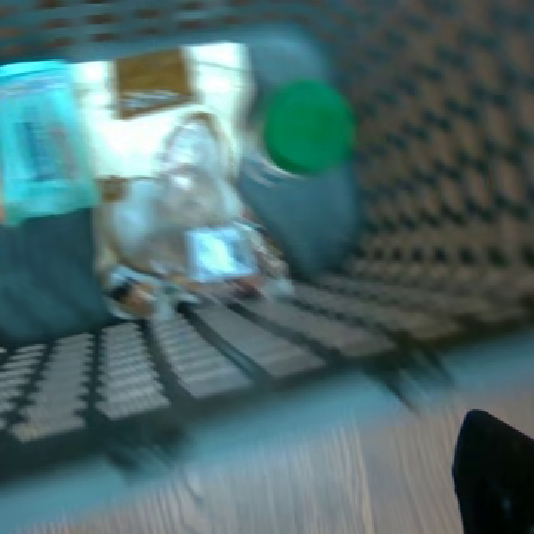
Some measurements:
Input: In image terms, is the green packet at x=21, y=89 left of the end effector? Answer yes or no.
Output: yes
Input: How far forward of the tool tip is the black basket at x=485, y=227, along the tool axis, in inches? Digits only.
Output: 9
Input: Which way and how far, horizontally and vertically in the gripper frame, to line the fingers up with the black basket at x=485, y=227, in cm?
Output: 18 right, then 4 down
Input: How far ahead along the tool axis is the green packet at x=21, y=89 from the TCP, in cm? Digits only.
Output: 33
